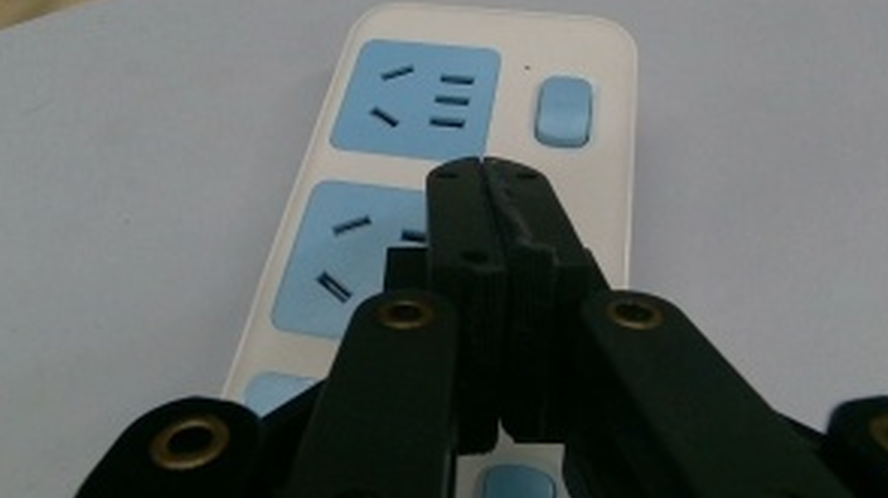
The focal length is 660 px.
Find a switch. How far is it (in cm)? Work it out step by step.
Location: (566, 110)
Edge pixels: (536, 111), (590, 111)
Size in the image = 590 − 536 = 54 px
Actual size ≈ 1.2 cm
Depth = focal length × actual size / size in the image = 660 × 1.2 / 54 = 14.7 cm
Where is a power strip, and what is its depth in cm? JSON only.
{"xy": [397, 167], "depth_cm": 13.9}
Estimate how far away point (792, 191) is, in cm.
16.1
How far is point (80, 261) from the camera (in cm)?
16.8
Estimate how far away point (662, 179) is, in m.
0.165
